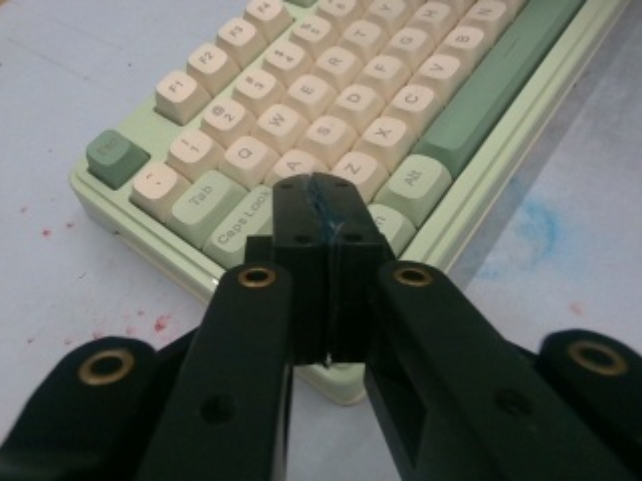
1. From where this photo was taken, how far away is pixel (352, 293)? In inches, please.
Around 3.3in
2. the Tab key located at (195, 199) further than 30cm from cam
Nope
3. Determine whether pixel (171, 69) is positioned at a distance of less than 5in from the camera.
Nope
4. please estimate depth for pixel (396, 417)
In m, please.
Around 0.073m
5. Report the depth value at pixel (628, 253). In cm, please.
Around 15.3cm
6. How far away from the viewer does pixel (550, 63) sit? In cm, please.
Around 17.3cm
